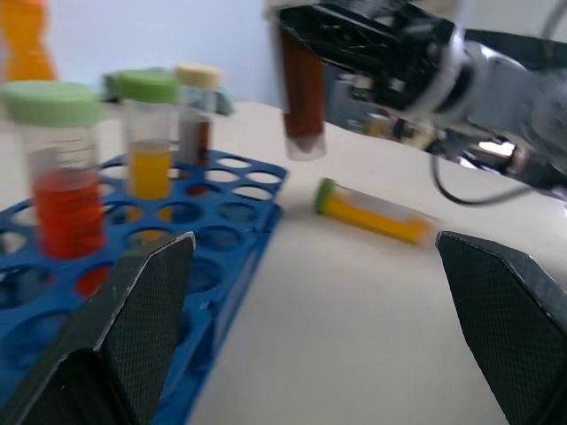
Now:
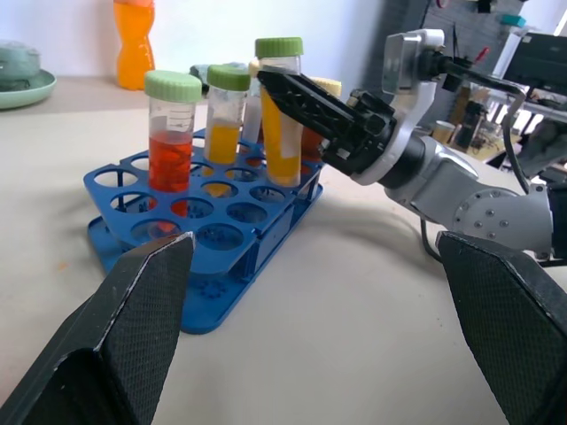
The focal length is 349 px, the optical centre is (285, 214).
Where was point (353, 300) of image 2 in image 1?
[349, 363]
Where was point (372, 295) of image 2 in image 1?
[369, 349]
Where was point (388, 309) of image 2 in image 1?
[392, 366]
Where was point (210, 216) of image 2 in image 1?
hidden
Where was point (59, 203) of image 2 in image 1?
out of view
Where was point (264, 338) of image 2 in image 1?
out of view
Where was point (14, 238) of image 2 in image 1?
out of view
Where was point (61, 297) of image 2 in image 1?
out of view
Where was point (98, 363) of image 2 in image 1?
on the gripper
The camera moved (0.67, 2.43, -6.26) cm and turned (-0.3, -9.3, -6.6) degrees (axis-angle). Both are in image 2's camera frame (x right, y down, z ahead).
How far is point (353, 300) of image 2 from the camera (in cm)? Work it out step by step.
In image 1: (349, 363)
Lens distortion: small
Without the rotation = (349, 363) rotated by (0.3, 9.3, 6.6) degrees = (391, 377)
Shift in y = 377 - 300 = 77 px
Pixels from centre = 377 - 214 = 163 px
Depth = (focal length * move down - pixels from centre * move ahead) / shift = (349 * 2.43 - 163 * (-6.26)) / 77 = (848.07 - (-1020.38)) / 77 = 1868.45 / 77 = 24.3 cm
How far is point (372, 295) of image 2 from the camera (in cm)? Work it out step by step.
In image 1: (369, 349)
Lens distortion: small
Without the rotation = (369, 349) rotated by (0.3, 9.3, 6.6) degrees = (414, 366)
Shift in y = 366 - 295 = 71 px
Pixels from centre = 366 - 214 = 152 px
Depth = (focal length * move down - pixels from centre * move ahead) / shift = (349 * 2.43 - 152 * (-6.26)) / 71 = (848.07 - (-951.52)) / 71 = 1799.59 / 71 = 25.3 cm
